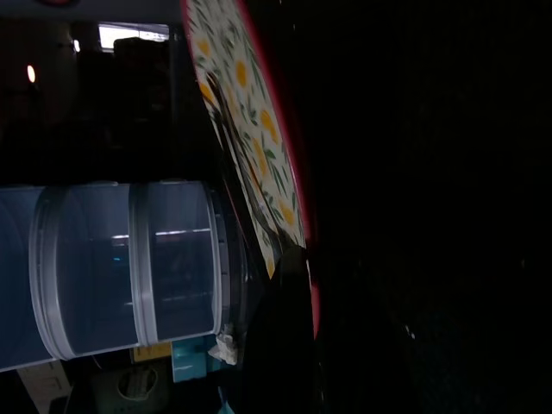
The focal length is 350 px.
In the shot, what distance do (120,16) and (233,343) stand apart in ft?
1.20

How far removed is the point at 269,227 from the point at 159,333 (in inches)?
13.04

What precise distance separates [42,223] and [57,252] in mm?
40

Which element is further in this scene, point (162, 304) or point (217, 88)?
point (162, 304)

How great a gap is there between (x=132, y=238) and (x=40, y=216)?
0.357ft

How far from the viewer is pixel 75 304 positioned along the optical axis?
15.65 inches

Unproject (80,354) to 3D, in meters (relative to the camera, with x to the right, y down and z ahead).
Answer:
(-0.233, 0.179, 0.408)

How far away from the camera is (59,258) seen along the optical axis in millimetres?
394

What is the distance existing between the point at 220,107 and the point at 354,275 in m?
0.15

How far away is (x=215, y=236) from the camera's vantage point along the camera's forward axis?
1.395ft

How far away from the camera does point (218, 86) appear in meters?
0.20

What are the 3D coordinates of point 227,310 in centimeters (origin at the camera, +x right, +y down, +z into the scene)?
(-6.1, 12.8, 41.7)

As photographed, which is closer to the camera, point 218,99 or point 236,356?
point 218,99

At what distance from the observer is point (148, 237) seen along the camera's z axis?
1.378 ft

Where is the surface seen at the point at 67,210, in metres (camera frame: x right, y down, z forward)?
(-0.255, 0.010, 0.421)

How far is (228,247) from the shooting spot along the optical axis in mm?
421

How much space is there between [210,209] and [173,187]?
0.232ft

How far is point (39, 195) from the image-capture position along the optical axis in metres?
0.43

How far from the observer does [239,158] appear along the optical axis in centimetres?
20.4

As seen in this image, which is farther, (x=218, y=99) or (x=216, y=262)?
(x=216, y=262)

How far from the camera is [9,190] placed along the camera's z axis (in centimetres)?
42.4
